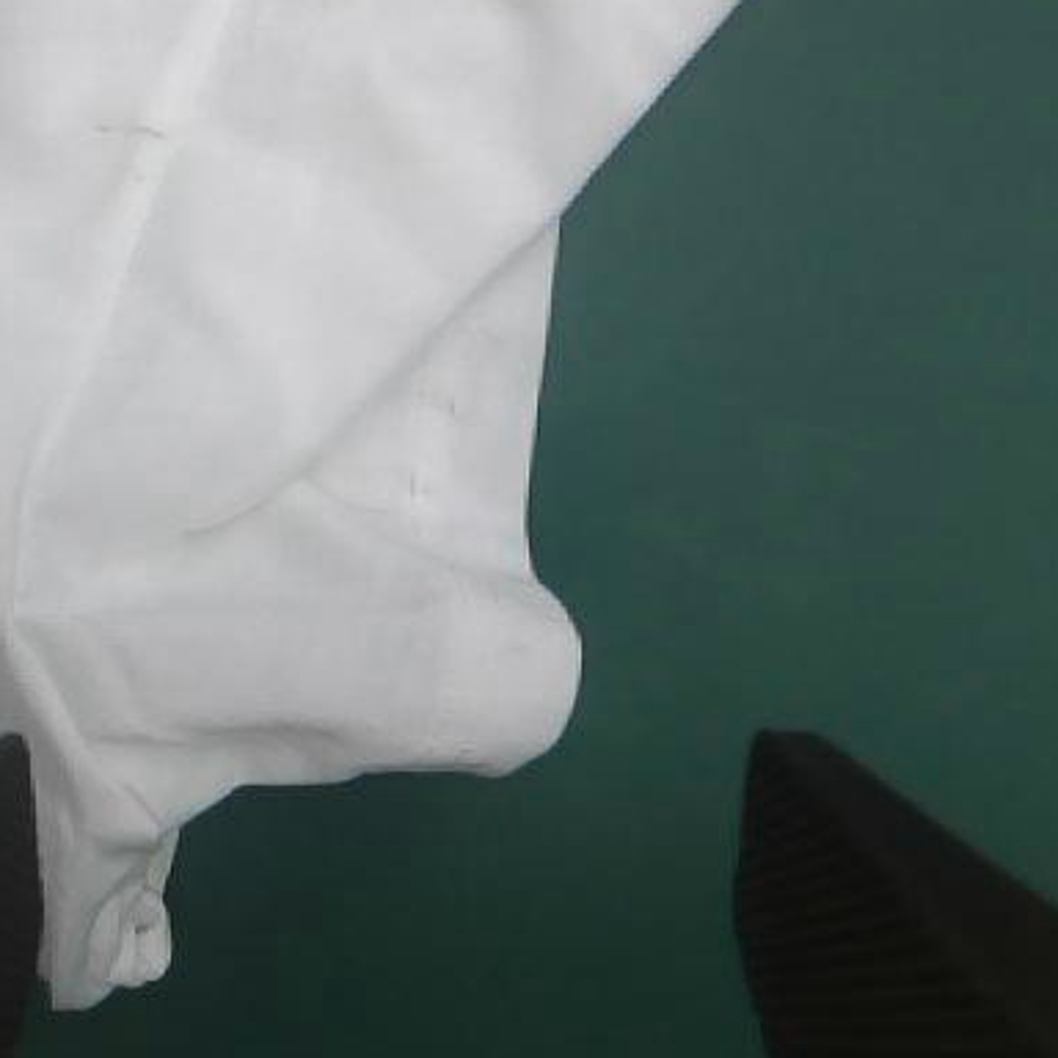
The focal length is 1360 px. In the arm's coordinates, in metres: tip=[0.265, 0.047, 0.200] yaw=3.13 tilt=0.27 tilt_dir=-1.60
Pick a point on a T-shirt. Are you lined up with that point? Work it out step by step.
T-shirt: pixel (20, 274)
Where the gripper would land: (365, 598)
Offset right in the image ≈ -0.058 m
Offset up in the image ≈ 0.054 m
Image right, in the arm's axes = (cos(yaw), sin(yaw)) = (cos(3.13), sin(3.13)) = (-1.000, 0.012)
Image up, in the arm's axes = (-sin(yaw), cos(yaw)) = (-0.012, -1.000)
Move = offset right * image right + offset up * image up = -0.058 * (-1.000, 0.012) + 0.054 * (-0.012, -1.000) = (0.057, -0.055) m
Target = tip + move = (0.265, 0.047) + (0.057, -0.055) = (0.322, -0.008) m
Length of the move = sqrt(0.057^2 + (-0.055)^2) = 0.079 m
Lined up (within 0.02 m)? 0.079 >= 0.02, so no
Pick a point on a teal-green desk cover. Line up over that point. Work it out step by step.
Teal-green desk cover: pixel (891, 483)
Where the gripper would land: (365, 598)
Offset right in the image ≈ 0.094 m
Offset up in the image ≈ 0.021 m
Image right, in the arm's axes = (cos(yaw), sin(yaw)) = (cos(3.13), sin(3.13)) = (-1.000, 0.012)
Image up, in the arm's axes = (-sin(yaw), cos(yaw)) = (-0.012, -1.000)
Move = offset right * image right + offset up * image up = 0.094 * (-1.000, 0.012) + 0.021 * (-0.012, -1.000) = (-0.094, -0.020) m
Target = tip + move = (0.265, 0.047) + (-0.094, -0.020) = (0.171, 0.027) m
Length of the move = sqrt((-0.094)^2 + (-0.020)^2) = 0.096 m
Lined up before the move (within 0.02 m)? 0.096 >= 0.02, so no
